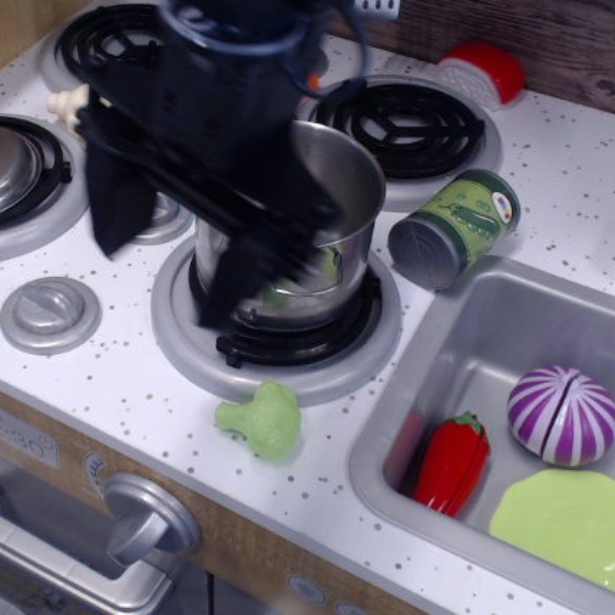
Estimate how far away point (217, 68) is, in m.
0.241
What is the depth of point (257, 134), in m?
0.272
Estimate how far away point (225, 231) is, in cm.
28.3
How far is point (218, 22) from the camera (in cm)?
23.2
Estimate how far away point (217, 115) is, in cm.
25.0
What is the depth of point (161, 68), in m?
0.254
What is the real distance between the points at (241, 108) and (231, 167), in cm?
2.0
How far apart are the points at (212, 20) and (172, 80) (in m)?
0.027
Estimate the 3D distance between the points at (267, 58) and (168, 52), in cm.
3.2
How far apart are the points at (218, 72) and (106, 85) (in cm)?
5.2
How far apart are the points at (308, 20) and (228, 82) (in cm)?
3.3
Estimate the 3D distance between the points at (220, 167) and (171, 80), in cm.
2.9
